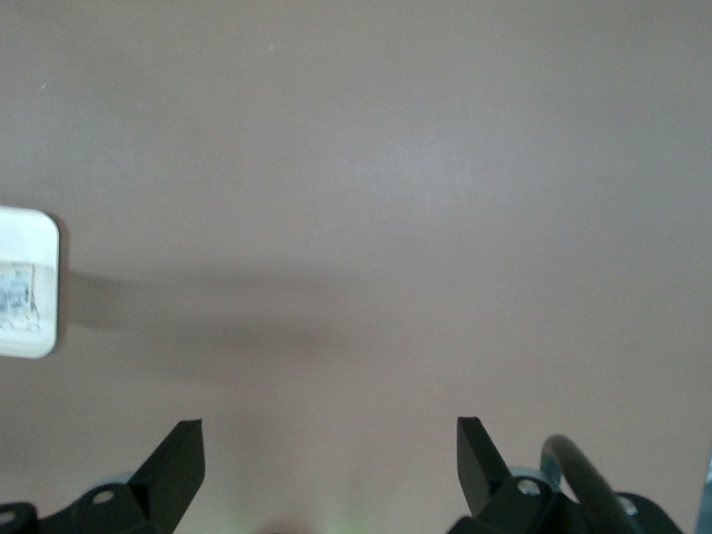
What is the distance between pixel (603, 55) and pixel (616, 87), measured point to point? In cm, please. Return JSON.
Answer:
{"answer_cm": 4.9}
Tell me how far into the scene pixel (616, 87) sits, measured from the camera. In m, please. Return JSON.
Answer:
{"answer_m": 0.610}
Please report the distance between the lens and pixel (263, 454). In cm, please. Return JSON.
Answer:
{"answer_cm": 67.9}
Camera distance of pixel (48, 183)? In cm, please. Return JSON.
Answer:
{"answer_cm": 62.1}
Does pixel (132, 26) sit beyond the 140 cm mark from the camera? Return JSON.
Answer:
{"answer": false}
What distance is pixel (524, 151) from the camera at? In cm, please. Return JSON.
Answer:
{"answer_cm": 62.1}
